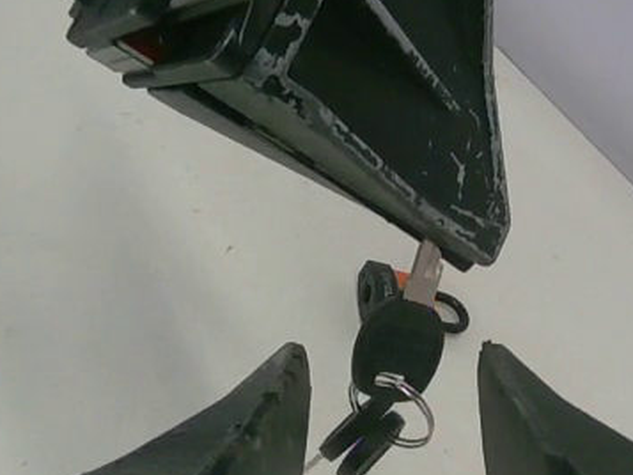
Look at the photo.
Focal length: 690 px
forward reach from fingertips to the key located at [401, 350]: 6 mm
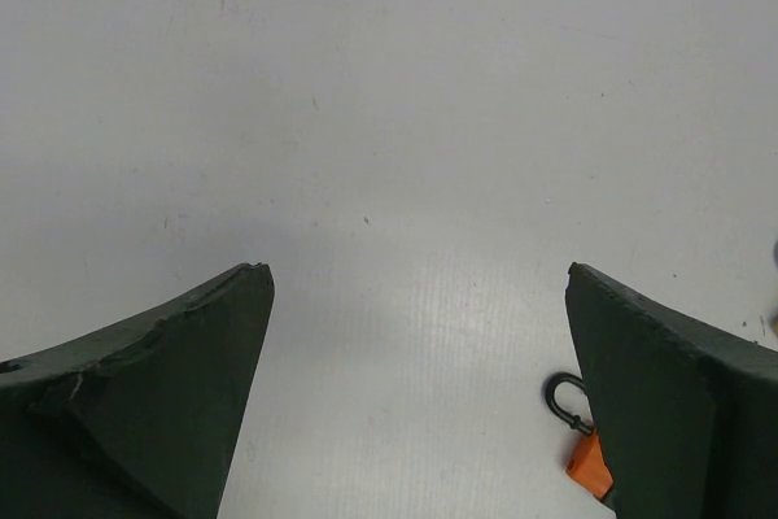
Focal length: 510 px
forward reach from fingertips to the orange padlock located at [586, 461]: 9 mm
